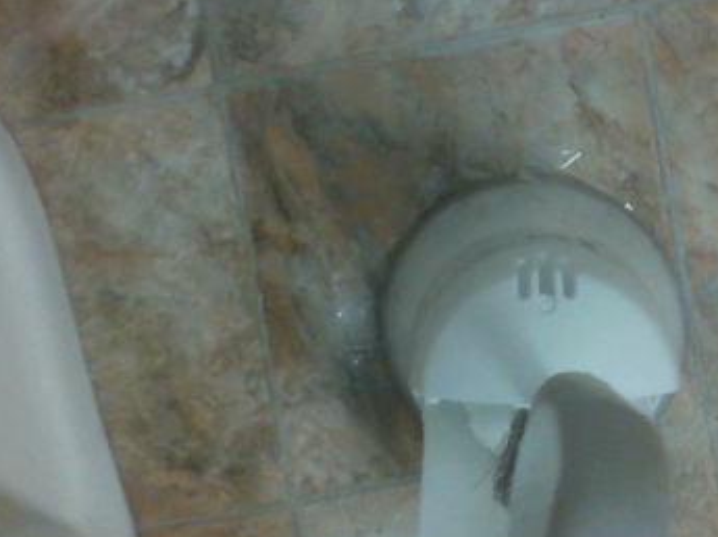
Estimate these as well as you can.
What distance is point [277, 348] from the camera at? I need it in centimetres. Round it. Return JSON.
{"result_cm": 61}
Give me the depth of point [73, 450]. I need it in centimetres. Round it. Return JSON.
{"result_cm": 60}
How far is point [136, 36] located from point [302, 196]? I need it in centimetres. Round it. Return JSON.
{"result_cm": 11}
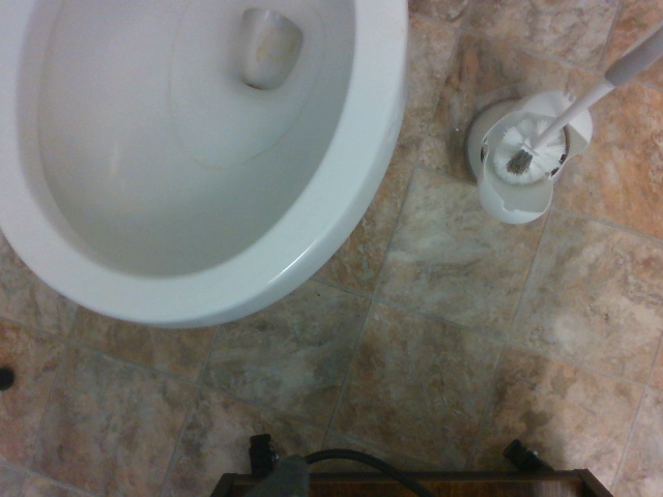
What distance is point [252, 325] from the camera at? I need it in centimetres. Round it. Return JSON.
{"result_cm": 90}
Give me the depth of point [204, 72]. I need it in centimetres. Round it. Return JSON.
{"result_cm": 74}
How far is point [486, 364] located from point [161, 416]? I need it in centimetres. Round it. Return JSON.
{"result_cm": 47}
